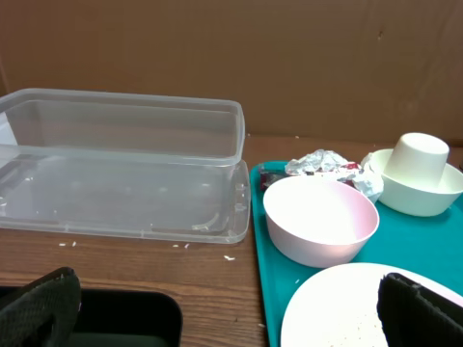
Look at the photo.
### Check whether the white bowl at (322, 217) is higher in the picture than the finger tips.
Yes.

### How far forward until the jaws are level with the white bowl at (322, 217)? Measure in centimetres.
Around 24.3 centimetres to go.

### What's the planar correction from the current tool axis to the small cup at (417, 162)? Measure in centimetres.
It's 23.0 centimetres right and 8.3 centimetres down.

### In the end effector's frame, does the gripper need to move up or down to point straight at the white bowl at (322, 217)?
Shift down.

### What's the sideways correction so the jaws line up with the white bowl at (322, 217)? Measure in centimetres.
11.0 centimetres right, approximately.

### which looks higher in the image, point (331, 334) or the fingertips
In the image, the fingertips appear higher than point (331, 334).

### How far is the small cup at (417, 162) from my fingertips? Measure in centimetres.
The small cup at (417, 162) is 37.3 centimetres away.

